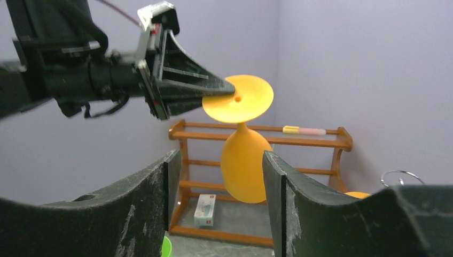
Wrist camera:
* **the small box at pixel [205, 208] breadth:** 6 cm
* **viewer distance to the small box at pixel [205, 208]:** 72 cm
